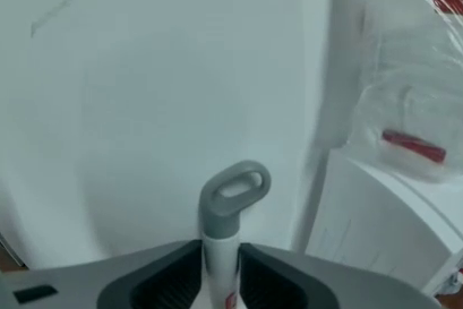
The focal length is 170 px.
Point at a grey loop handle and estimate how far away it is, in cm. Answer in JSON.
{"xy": [220, 212], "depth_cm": 8.3}
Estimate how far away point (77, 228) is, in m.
0.117
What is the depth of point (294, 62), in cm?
7.3
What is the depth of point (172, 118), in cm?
8.2
